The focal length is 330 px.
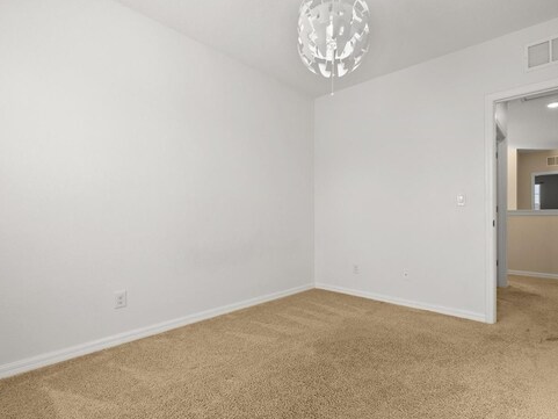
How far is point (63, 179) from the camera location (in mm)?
2435

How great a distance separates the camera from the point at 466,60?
311 cm

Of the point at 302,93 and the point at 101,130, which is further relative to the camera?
the point at 302,93

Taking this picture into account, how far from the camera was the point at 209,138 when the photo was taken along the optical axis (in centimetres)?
333

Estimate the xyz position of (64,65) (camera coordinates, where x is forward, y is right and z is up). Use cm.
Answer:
(246, -148, 100)

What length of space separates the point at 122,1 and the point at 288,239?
278cm

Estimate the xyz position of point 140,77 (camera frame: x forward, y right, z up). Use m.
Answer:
(2.86, -1.12, 1.09)

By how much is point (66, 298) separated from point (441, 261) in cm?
327

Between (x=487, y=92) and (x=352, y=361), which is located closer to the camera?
(x=352, y=361)

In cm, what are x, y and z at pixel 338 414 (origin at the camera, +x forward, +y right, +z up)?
(158, 30, -102)

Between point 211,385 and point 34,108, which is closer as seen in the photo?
point 211,385

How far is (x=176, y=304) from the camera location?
3.04m

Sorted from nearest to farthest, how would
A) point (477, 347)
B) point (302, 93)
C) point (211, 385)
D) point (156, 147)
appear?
point (211, 385), point (477, 347), point (156, 147), point (302, 93)

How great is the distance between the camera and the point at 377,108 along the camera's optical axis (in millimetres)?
3832

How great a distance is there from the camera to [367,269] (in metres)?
3.89

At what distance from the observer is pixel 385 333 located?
106 inches

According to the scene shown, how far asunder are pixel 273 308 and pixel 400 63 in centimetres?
296

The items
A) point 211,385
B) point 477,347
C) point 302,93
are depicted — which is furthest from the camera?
point 302,93

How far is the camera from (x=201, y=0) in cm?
263

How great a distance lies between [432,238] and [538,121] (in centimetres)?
383

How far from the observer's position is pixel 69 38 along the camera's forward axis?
2480 millimetres

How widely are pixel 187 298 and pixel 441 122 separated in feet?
10.0

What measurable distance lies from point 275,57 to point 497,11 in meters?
2.00
